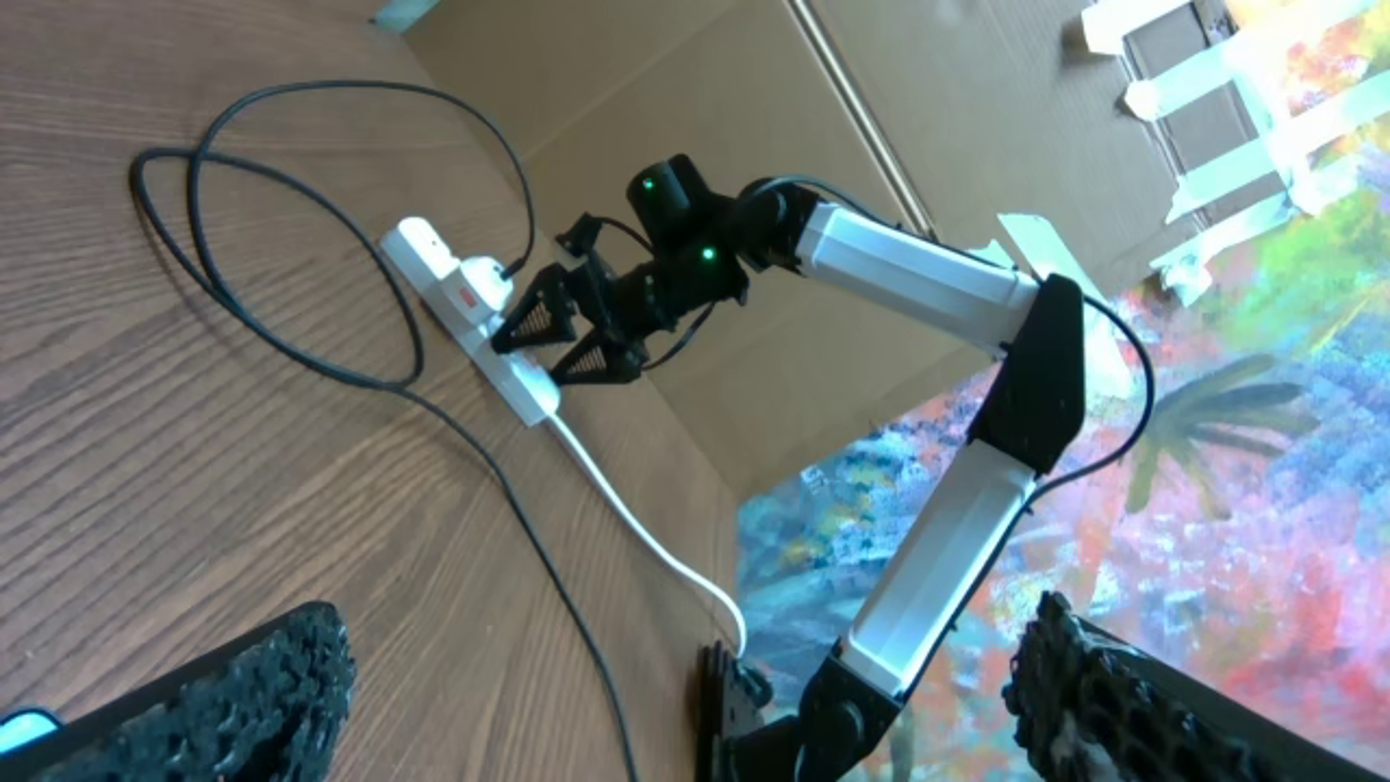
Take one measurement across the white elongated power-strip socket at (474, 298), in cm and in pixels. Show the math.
True size ≈ 20.3 cm
Edge pixels: (408, 218), (558, 401)
Size in pixels = √((558 - 408)² + (401 - 218)²) = 237 px
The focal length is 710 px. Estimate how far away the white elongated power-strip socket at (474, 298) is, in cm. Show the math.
Distance = focal length · true size / size in pixels = 710 · 20.3 / 237 = 60.8 cm
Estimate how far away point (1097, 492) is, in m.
1.083
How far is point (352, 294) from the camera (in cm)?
51.3
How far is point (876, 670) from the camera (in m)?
0.509
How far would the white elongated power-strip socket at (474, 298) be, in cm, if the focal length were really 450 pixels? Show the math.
Distance = focal length · true size / size in pixels = 450 · 20.3 / 237 = 38.5 cm
